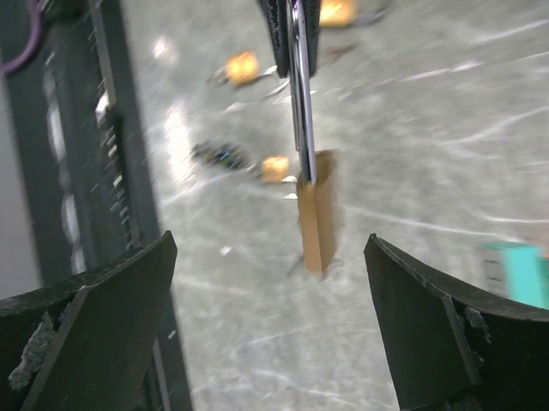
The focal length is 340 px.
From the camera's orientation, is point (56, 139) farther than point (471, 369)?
Yes

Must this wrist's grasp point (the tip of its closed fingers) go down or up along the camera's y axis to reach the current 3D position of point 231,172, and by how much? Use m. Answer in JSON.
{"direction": "up", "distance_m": 0.057}

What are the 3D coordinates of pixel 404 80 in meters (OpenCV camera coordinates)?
(0.157, -0.158, 0.427)

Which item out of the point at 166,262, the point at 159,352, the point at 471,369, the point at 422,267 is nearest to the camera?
the point at 471,369

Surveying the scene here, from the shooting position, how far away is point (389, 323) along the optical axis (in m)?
0.119

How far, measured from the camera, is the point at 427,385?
0.087 metres

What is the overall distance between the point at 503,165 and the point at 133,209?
47.0 centimetres

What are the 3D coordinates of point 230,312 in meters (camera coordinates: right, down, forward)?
(-0.062, 0.133, 0.411)

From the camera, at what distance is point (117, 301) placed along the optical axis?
9.9 centimetres

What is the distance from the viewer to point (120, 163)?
1.368 ft

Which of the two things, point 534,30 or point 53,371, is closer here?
point 53,371

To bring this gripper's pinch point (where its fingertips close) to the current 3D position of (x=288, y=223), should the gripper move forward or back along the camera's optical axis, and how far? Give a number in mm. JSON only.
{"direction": "forward", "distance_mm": 268}

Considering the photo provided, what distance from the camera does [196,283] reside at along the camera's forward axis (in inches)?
16.20

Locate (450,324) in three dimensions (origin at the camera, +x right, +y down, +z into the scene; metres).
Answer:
(0.038, 0.027, 0.075)

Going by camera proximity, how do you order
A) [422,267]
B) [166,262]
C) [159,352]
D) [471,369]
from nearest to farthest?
[471,369] < [422,267] < [166,262] < [159,352]

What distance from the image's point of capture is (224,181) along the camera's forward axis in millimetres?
417

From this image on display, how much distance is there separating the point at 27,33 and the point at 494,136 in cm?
59.9

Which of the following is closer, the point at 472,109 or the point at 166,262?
the point at 166,262

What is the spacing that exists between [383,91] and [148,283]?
0.393 meters

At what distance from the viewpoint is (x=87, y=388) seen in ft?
0.279

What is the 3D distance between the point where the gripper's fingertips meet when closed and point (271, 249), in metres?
0.269

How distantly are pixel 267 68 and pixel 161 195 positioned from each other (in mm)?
206

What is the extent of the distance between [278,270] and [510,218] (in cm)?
30.1

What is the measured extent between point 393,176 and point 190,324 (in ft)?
1.017

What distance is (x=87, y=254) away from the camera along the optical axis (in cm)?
40.7

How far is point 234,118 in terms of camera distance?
0.421 metres

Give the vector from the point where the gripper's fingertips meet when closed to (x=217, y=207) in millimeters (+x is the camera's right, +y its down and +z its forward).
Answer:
(-73, -14, 267)
